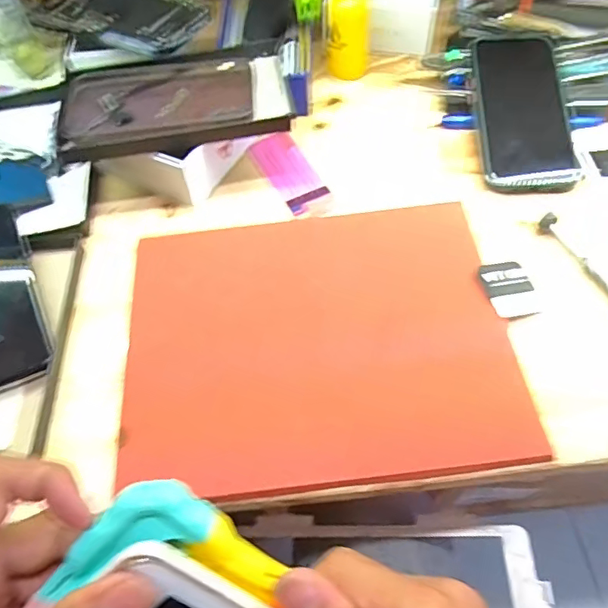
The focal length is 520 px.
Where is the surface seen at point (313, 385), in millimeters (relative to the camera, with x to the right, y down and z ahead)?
(6, 50, 320)

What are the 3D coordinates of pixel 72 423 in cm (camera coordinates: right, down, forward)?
(-14.9, 7.7, 33.5)

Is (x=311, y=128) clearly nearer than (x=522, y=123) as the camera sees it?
No

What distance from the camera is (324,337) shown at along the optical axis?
1.096 feet

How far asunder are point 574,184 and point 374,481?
0.274m

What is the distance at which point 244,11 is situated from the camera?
503 mm

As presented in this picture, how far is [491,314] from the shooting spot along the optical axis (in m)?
0.341

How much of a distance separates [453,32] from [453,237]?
0.242m

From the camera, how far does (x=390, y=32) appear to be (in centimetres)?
48.3

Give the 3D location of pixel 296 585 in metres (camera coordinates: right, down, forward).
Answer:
(-0.003, 0.110, 0.203)

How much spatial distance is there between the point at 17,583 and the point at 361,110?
0.417 metres

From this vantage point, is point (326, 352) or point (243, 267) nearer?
point (326, 352)

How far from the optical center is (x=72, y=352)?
1.155 feet

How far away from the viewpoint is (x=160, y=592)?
0.638ft

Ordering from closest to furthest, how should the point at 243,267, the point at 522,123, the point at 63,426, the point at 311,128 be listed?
1. the point at 63,426
2. the point at 243,267
3. the point at 522,123
4. the point at 311,128

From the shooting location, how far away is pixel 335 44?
0.455 metres

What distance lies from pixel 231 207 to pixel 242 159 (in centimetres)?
5.2

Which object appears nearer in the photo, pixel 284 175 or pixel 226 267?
pixel 226 267

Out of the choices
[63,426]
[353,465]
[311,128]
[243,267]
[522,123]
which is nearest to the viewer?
[353,465]

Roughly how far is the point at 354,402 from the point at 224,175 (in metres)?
0.221

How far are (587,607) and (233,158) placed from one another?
935 millimetres

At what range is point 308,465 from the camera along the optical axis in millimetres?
296

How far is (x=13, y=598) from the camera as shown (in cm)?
21.1
